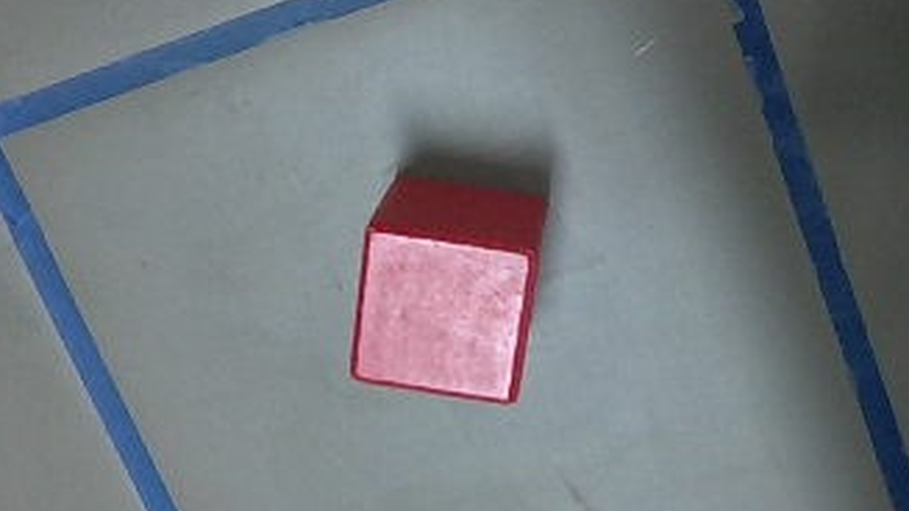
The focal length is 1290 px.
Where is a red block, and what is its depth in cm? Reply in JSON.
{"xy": [448, 284], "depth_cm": 35.8}
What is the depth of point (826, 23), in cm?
39.0
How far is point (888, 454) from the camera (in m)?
0.428
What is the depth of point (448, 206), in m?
0.383
